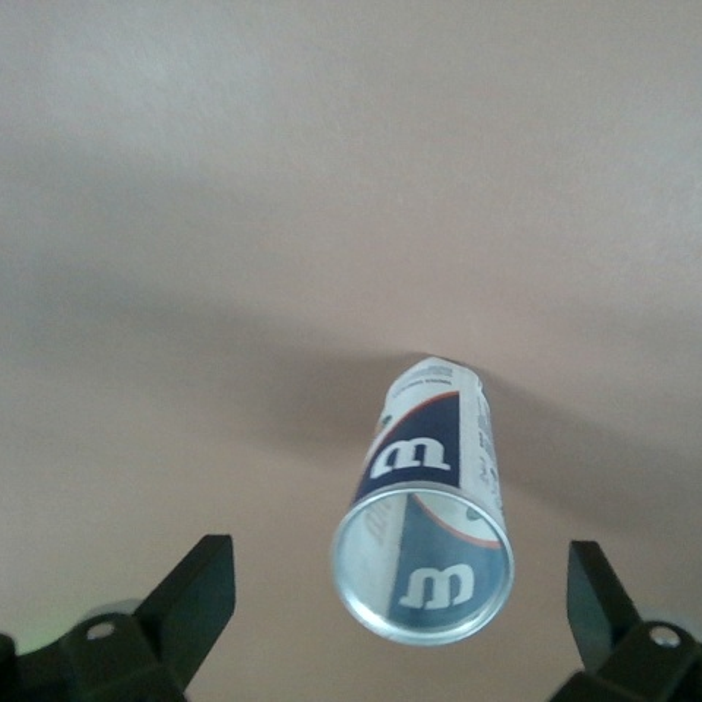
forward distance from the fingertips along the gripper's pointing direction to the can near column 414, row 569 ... 88 millimetres
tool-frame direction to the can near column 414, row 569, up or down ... down
